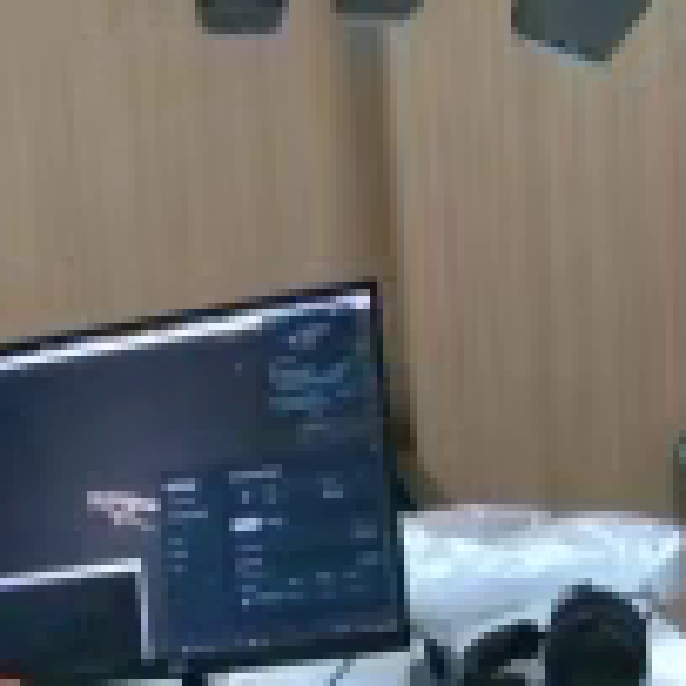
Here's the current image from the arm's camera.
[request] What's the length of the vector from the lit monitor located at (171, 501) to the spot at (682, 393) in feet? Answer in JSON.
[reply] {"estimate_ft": 6.5}
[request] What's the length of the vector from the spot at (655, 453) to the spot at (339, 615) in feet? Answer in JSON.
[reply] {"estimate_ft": 6.1}
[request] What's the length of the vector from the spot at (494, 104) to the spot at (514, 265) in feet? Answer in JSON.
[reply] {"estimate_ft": 1.1}
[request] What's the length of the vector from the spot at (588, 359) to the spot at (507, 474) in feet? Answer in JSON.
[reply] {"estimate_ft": 1.1}
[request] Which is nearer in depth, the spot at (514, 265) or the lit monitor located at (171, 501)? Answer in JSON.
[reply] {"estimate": "lit monitor located at (171, 501)"}
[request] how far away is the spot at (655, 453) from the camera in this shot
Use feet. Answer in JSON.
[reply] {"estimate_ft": 8.9}
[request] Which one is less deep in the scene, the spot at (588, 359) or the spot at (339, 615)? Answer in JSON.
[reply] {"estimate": "spot at (339, 615)"}
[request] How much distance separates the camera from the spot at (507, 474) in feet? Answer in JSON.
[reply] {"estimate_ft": 8.7}
